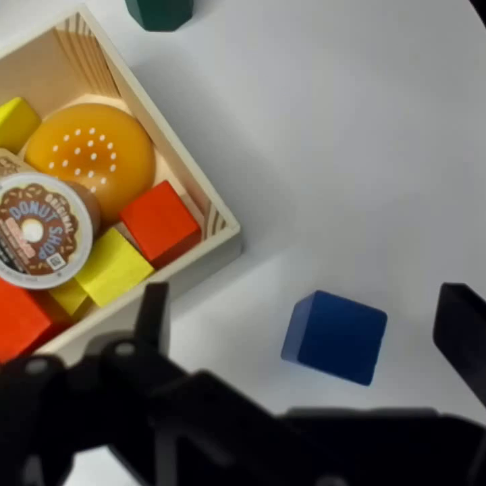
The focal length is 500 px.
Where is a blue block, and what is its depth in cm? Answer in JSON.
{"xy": [334, 336], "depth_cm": 19.1}
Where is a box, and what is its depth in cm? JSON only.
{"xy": [64, 69], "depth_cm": 25.3}
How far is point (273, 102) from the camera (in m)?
0.279
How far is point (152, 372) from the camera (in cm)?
10.6
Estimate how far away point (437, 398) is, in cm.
24.5
